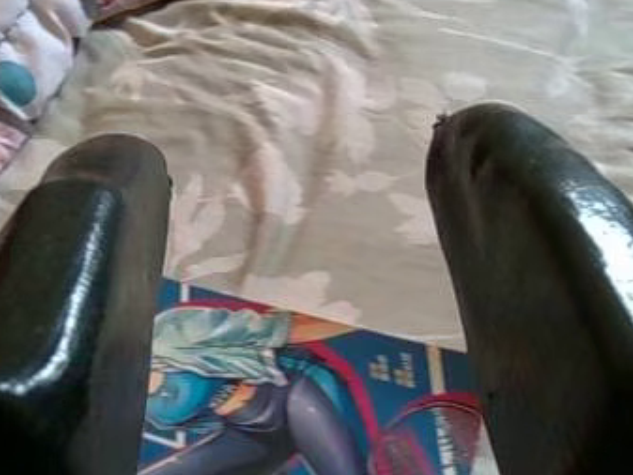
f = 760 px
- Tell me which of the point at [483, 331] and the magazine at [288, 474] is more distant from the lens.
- the magazine at [288, 474]
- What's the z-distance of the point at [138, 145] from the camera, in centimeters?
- 8.8 centimeters
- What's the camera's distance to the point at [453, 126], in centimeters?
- 9.4 centimeters
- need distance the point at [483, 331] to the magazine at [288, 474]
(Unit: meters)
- 0.229 meters
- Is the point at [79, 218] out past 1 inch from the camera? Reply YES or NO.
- YES
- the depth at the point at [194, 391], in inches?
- 12.5 inches
